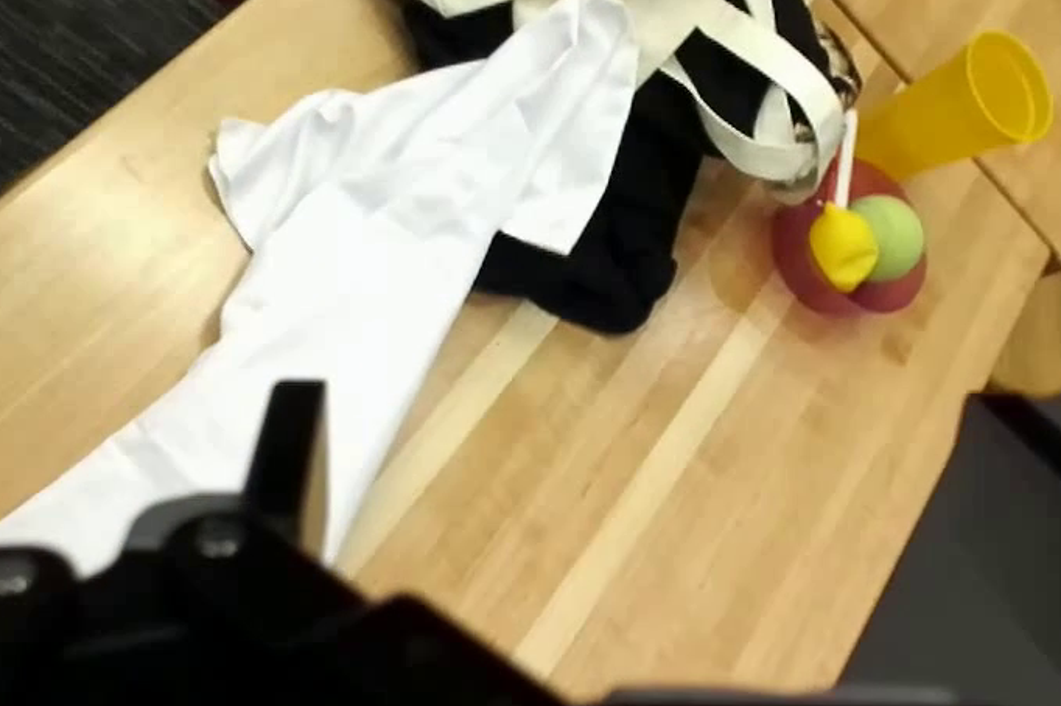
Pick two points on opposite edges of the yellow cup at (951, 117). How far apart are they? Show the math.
Real size: about 6.7 cm
Endpoints: (937, 69), (963, 157)
Size in pixels = sqrt((963 - 937)^2 + (157 - 69)^2) = 92 px
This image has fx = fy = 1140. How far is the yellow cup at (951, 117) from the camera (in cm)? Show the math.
Distance = focal length * real size / size in pixels = 1140 * 6.7 / 92 = 83.0 cm
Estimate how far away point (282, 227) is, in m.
0.681
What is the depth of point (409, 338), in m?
0.680
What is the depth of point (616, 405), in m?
0.758
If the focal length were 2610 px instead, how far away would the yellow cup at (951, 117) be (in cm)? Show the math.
Distance = focal length * real size / size in pixels = 2610 * 6.7 / 92 = 190.1 cm
